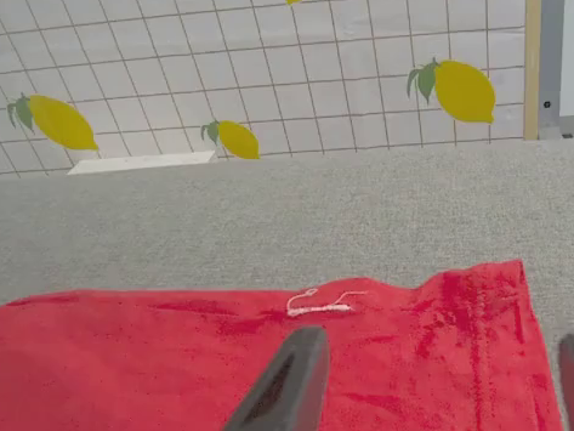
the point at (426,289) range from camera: 22.4 centimetres
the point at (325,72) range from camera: 85.9 centimetres
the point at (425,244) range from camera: 25.8 centimetres
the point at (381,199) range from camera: 30.5 centimetres
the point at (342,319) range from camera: 21.9 centimetres
